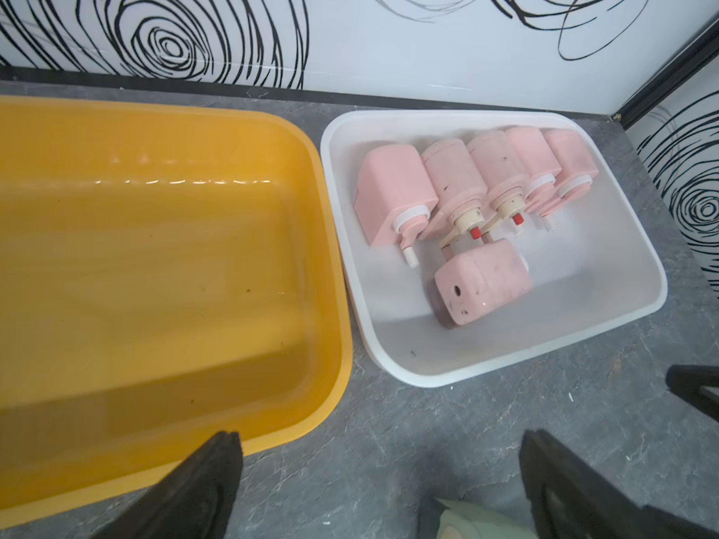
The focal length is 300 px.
Q: Is the spot at pixel (375, 276) nearer the camera than the spot at pixel (493, 104), or is it the reverse?
A: the spot at pixel (493, 104)
B: the spot at pixel (375, 276)
A: B
Q: distance from camera to the spot at pixel (611, 194)?
A: 7.6 inches
B: 13.7 inches
A: B
Q: Based on this photo, what's the distance between the spot at pixel (90, 41) and the spot at pixel (31, 442)?
A: 6.5 inches
B: 66.3 inches
C: 30.6 inches
D: 14.1 inches
A: D
Q: The spot at pixel (31, 442) and the spot at pixel (90, 41): which is further from the camera?
A: the spot at pixel (90, 41)
B: the spot at pixel (31, 442)
A: A
Q: Using depth, how far is the spot at pixel (375, 276) from the spot at pixel (91, 284)?
A: 15.4 inches
B: 5.8 inches
C: 9.4 inches
D: 25.1 inches
A: C
